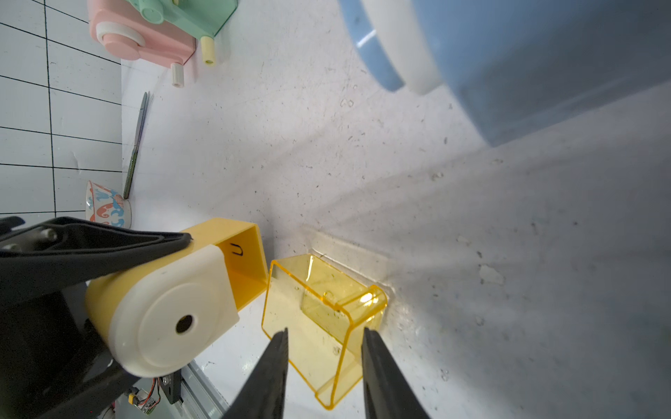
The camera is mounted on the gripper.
How far away from the viewer does the surface at 600,279 sit? In centimetres, please. Roughly is fine. Number only. Answer: 8
How far does the surface at 73,162 sit from the surface at 190,152? In centimetres, please. Roughly is fine. Number only. Answer: 42
Please tell me the depth of the surface at 391,159 as seen from the camera. In centimetres, please. Roughly is fine. Number only. Answer: 12
How far does the surface at 190,152 lie from the point of view of this shot? In centimetres, please. Roughly is fine. Number only. Answer: 27
The surface at 92,82 is less than 30 centimeters from camera, true? Answer: No.
What's the depth to the surface at 187,323? In centimetres, please. Roughly is fine. Number only. Answer: 12
Taking depth into account, what's the distance between the surface at 187,323 and the surface at 527,191? In centimetres, please. Roughly is fine. Number only. Answer: 16
Okay, the surface at 73,162 versus the surface at 527,191: which one's closer to the camera? Answer: surface at 527,191
